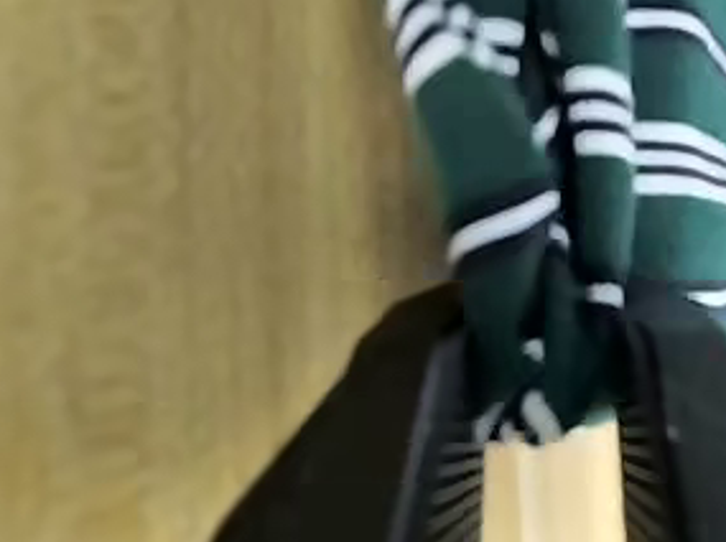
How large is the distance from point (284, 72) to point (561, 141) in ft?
0.131

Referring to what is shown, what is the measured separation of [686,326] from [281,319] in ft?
0.177

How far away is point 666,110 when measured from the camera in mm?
114

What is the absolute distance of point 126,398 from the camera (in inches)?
3.93

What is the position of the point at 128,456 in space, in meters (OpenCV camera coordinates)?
(-0.028, 0.023, 0.100)

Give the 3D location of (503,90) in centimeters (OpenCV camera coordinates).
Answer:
(1.7, -2.1, 8.9)

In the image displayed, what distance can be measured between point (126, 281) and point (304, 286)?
2.2 cm

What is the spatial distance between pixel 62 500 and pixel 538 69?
77 millimetres

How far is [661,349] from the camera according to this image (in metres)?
0.070

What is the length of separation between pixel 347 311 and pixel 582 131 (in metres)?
0.041

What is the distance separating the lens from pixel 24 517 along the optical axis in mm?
98

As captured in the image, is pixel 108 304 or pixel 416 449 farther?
pixel 108 304

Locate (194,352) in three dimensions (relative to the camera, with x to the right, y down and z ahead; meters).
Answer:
(-0.021, 0.010, 0.102)

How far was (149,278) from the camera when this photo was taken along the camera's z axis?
0.328 feet

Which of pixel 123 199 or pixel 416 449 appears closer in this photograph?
pixel 416 449

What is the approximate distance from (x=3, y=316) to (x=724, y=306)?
10.8 cm

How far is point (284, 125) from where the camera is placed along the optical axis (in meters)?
0.107

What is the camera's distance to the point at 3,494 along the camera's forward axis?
9.7 cm

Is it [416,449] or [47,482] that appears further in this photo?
[47,482]

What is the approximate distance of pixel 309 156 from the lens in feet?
0.356

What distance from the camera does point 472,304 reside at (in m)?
0.086
